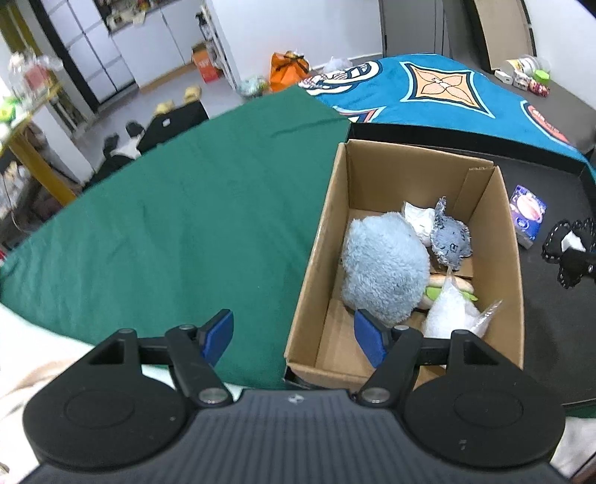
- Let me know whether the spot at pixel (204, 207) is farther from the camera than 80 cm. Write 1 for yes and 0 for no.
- 0
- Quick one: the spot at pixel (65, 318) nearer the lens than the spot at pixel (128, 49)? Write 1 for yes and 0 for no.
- 1
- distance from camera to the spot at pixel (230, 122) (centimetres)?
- 49.6 cm
